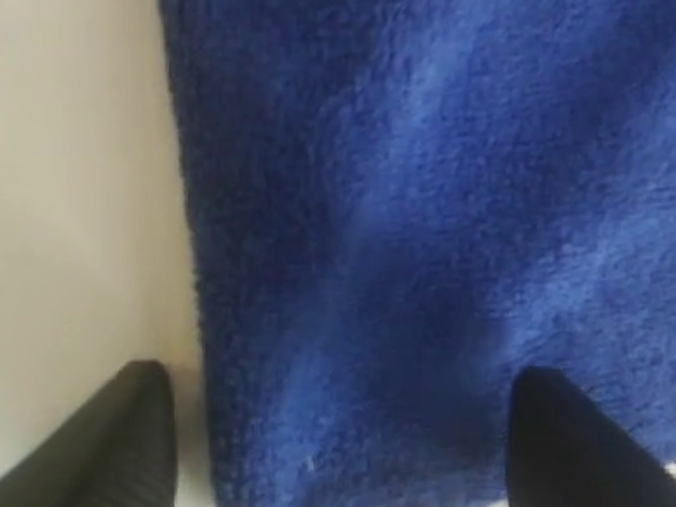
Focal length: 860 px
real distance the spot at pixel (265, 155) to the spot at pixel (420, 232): 3 cm
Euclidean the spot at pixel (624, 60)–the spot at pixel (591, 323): 4 cm
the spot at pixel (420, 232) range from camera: 12 cm
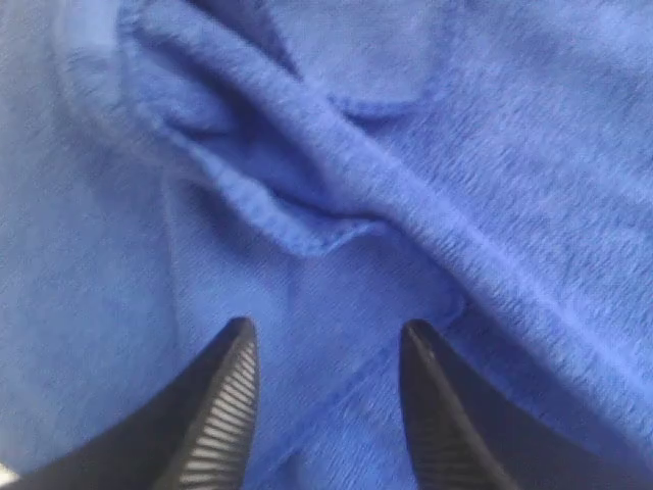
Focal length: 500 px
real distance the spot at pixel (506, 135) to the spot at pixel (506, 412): 9 cm
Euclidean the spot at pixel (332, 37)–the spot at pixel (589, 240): 10 cm
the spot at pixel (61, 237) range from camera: 18 cm
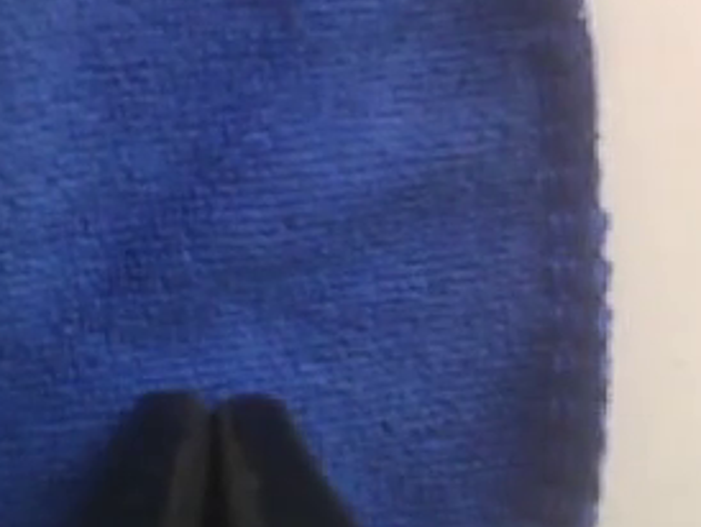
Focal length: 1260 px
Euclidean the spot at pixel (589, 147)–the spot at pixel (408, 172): 2 cm
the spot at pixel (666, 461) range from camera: 14 cm
